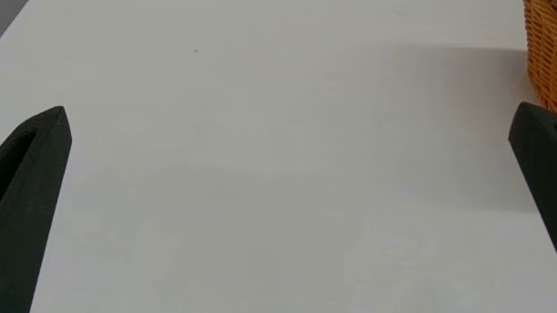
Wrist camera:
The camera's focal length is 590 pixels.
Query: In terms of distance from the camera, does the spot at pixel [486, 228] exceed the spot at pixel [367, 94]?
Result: nope
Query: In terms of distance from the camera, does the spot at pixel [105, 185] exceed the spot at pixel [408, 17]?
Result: nope
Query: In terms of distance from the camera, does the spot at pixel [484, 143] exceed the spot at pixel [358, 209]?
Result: yep
